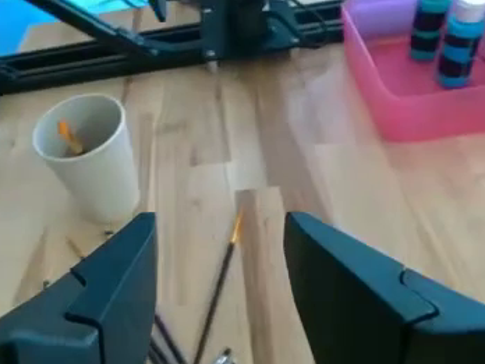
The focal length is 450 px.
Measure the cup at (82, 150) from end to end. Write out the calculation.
Actual size: about 12.0 cm
Opposite edges: (73, 98), (96, 221)
Size in pixels = sqrt((96 - 73)^2 + (221 - 98)^2) = 125 px
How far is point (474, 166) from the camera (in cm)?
41.6
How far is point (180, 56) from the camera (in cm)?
59.4
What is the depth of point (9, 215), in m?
0.477
